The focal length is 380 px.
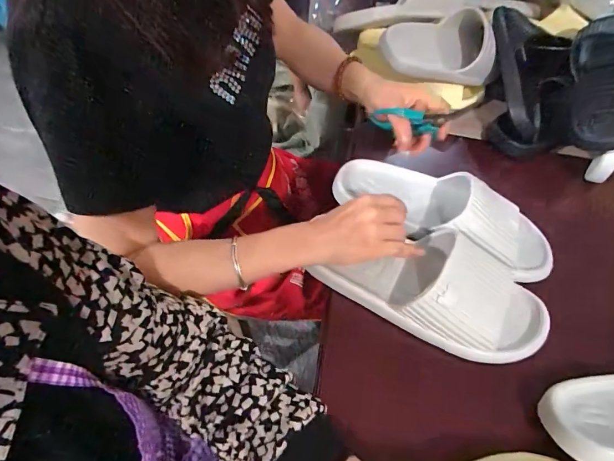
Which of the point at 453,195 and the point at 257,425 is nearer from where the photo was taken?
the point at 257,425

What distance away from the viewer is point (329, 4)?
91.94 inches

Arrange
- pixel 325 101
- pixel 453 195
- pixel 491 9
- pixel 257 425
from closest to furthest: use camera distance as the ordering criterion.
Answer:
pixel 257 425 → pixel 453 195 → pixel 491 9 → pixel 325 101

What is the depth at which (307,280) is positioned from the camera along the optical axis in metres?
0.692

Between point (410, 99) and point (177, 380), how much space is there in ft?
1.322

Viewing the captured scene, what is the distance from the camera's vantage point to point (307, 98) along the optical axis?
4.837 ft

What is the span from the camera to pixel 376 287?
0.428 meters

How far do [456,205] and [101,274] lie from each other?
43.0 cm

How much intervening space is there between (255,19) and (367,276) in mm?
350

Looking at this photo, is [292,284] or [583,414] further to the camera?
[292,284]

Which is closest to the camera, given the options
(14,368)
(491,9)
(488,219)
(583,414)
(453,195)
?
(14,368)

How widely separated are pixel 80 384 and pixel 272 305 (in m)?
0.477

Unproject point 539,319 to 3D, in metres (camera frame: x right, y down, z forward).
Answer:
(0.262, 0.100, 0.417)

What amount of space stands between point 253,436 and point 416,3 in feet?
2.366

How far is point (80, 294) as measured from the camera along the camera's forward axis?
0.771 ft

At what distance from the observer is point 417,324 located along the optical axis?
40.0 cm

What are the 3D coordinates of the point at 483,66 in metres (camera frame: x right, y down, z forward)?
(0.289, -0.267, 0.607)

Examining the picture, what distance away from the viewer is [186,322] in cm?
32.1

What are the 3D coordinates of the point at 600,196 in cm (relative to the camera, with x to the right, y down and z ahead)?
(49.8, -5.8, 62.7)

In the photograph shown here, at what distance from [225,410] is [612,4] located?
89.3 cm

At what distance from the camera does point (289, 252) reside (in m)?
0.388

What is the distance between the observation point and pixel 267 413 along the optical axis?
1.016 feet

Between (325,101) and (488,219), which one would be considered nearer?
(488,219)
